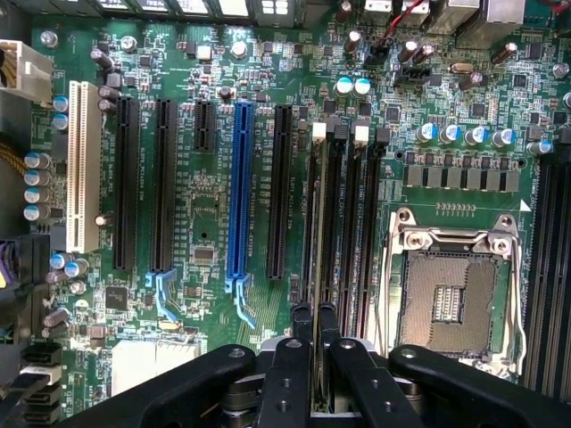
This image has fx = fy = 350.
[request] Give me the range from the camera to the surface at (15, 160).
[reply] ~7.1 inches
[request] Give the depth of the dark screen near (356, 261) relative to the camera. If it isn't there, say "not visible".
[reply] not visible
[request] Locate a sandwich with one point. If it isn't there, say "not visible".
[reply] not visible
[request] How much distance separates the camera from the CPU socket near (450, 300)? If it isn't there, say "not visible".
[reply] ~7.5 inches
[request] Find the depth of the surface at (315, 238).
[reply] ~7.4 inches
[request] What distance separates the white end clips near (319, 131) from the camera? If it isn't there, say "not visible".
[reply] ~6.6 inches
